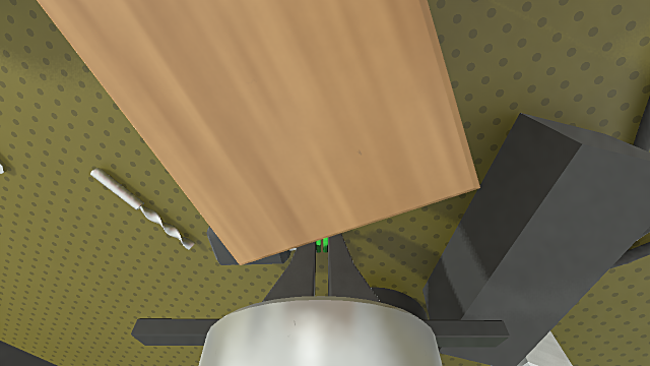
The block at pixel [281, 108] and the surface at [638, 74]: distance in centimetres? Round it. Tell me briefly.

They're about 15 centimetres apart.

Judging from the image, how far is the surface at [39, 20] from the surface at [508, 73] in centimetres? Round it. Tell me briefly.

~20 centimetres

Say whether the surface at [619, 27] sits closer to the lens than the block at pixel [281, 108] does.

nope

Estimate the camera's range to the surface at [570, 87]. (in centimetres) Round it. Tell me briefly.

12 centimetres from the camera.

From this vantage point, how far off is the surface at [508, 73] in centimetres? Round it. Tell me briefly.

12 centimetres from the camera.

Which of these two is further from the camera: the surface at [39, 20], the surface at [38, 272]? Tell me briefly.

It would be the surface at [38, 272].

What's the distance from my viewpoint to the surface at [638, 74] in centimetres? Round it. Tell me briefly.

The depth is 11 centimetres.

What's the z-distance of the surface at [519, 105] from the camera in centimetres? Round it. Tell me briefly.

It's 12 centimetres away.

